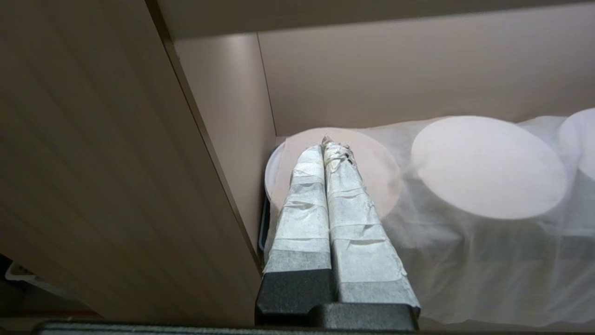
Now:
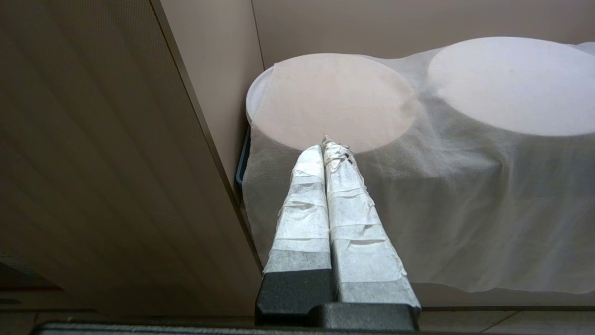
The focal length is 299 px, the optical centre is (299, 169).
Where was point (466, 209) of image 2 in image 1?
[438, 268]
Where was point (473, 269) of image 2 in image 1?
[448, 307]
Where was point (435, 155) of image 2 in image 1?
[413, 230]
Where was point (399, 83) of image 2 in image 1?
[387, 160]
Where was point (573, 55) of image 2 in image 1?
[528, 139]
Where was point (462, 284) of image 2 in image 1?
[440, 318]
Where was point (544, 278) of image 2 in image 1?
[506, 314]
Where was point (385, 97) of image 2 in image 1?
[375, 175]
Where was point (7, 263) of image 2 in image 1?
[55, 292]
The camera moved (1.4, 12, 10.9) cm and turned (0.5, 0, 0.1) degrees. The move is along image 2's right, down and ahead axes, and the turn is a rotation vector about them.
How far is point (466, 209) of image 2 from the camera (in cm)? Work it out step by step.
In image 1: (438, 268)
Lens distortion: small
Without the rotation = (438, 268) rotated by (-0.5, 0, -0.1) degrees = (439, 271)
Disparity in y = 271 - 209 = 62 px
Pixels from centre = 271 - 169 = 102 px
Depth = (focal length * move down - pixels from centre * move ahead) / disparity = (299 * 12 - 102 * 10.9) / 62 = (3588 - 1111.8) / 62 = 2476.2 / 62 = 39.9 cm
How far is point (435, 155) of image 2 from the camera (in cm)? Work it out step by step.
In image 1: (413, 230)
Lens distortion: small
Without the rotation = (413, 230) rotated by (-0.5, 0, -0.1) degrees = (413, 233)
Disparity in y = 233 - 155 = 78 px
Pixels from centre = 233 - 169 = 64 px
Depth = (focal length * move down - pixels from centre * move ahead) / disparity = (299 * 12 - 64 * 10.9) / 78 = (3588 - 697.6) / 78 = 2890.4 / 78 = 37.1 cm
